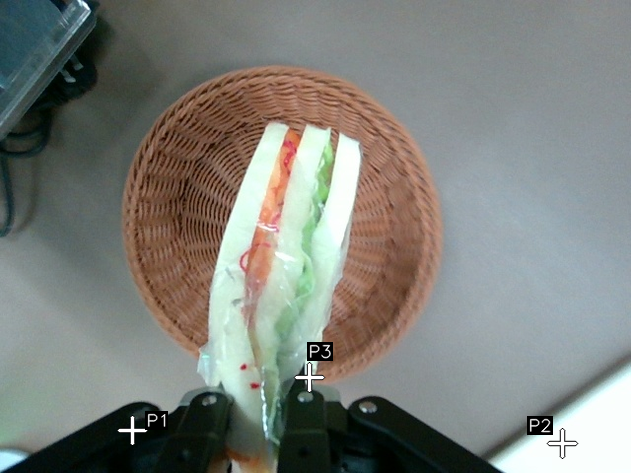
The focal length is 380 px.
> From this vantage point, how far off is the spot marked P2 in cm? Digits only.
40.2
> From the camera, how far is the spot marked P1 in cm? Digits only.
9.8
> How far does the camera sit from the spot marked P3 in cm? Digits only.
13.6
